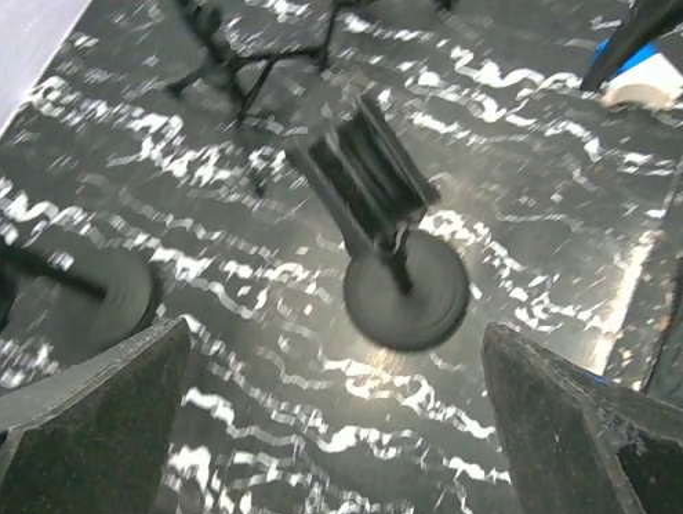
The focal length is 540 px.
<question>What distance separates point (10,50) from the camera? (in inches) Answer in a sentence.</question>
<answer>The z-distance from the camera to point (10,50) is 24.7 in.</answer>
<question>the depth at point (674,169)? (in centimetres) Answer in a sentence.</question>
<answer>Point (674,169) sits 49.3 cm from the camera.</answer>
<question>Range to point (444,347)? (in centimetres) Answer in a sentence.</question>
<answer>The distance from the camera to point (444,347) is 48.0 cm.</answer>
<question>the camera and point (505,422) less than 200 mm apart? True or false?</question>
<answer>True.</answer>
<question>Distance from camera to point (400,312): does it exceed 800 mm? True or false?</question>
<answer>False.</answer>
